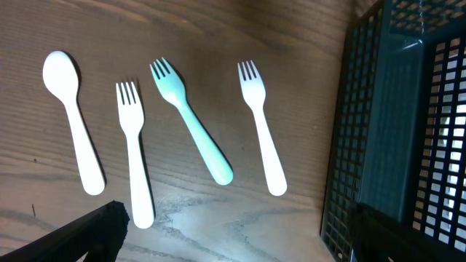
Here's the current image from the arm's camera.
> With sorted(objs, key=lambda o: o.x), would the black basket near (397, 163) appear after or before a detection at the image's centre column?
after
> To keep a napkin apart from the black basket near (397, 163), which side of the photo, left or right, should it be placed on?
left
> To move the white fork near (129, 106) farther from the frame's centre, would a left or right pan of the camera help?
right
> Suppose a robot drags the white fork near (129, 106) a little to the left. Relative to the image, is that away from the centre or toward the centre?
away from the centre
